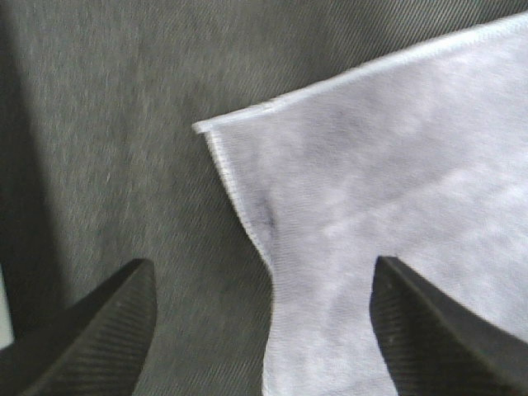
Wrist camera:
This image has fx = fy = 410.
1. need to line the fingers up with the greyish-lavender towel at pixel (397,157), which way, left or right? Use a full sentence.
The greyish-lavender towel is positioned to the gripper's right.
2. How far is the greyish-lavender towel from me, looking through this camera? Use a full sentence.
The distance from the camera to the greyish-lavender towel is 0.220 m.
